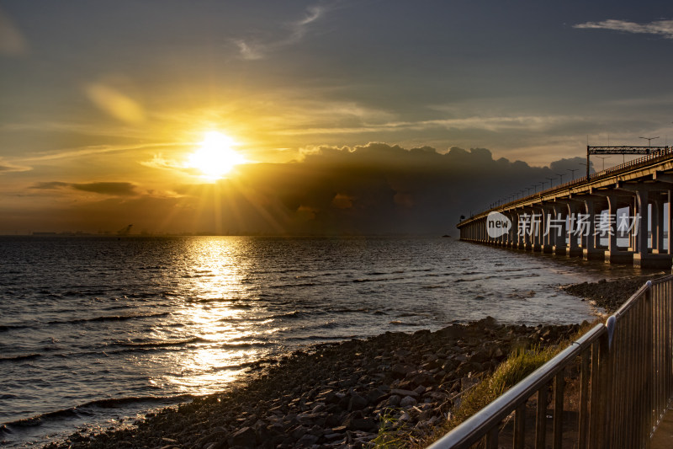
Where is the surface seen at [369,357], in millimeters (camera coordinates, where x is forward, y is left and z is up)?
(17266, -1101, -4403)

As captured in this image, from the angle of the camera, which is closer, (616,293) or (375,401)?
(375,401)

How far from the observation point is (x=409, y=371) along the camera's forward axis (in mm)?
14242

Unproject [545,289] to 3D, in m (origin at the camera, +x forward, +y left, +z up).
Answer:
(39.03, -15.66, -4.85)

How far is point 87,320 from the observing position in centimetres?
3125

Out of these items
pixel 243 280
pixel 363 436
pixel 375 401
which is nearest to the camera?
pixel 363 436

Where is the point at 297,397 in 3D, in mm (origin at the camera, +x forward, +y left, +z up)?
(13680, 1027, -4526)

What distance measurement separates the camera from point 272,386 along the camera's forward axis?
15.1 meters

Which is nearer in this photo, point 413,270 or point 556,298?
point 556,298

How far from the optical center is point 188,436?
37.6 ft

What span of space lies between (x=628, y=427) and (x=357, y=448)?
5.57 m

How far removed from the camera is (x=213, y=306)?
1463 inches

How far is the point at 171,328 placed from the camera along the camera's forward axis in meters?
27.7

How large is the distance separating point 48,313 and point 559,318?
1238 inches

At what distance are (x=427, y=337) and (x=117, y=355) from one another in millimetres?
12398

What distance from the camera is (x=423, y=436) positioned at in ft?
27.6

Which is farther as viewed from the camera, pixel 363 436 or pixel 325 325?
pixel 325 325

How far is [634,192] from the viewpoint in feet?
217

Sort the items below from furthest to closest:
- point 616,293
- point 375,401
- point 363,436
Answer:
1. point 616,293
2. point 375,401
3. point 363,436

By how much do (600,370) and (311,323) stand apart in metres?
24.3

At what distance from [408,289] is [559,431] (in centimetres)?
4026

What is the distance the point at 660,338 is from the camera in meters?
6.75

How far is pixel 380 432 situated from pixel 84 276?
2700 inches
